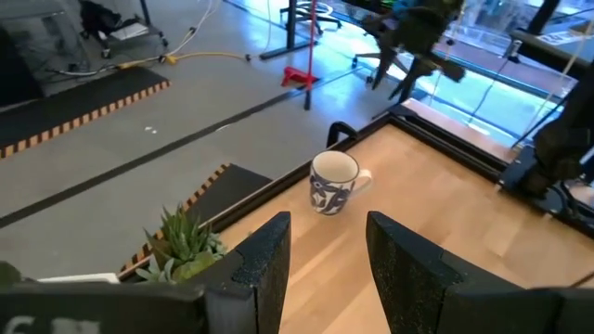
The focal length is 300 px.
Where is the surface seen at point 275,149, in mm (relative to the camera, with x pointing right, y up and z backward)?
(-168, 137, -2053)

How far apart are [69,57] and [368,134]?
9.794 ft

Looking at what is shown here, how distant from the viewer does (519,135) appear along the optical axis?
7.941 ft

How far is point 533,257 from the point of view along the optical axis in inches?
22.32

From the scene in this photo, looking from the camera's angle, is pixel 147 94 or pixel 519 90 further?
pixel 519 90

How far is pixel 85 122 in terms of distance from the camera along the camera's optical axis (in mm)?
2076

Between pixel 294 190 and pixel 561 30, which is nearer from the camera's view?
pixel 294 190

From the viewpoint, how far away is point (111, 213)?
61.76 inches

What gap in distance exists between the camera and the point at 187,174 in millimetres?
1817

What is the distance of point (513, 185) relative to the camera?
0.671m

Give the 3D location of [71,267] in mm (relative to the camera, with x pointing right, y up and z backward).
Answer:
(-1037, -443, -1346)

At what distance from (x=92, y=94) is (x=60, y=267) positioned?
59.12 inches

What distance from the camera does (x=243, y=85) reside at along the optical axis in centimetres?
262.9

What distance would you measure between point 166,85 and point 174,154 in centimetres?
88.6

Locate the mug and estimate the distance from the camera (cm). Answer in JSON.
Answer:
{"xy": [335, 182], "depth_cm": 51.1}

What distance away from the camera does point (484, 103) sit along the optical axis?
2758 mm

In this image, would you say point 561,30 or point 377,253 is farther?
point 561,30

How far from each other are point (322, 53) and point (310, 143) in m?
1.582
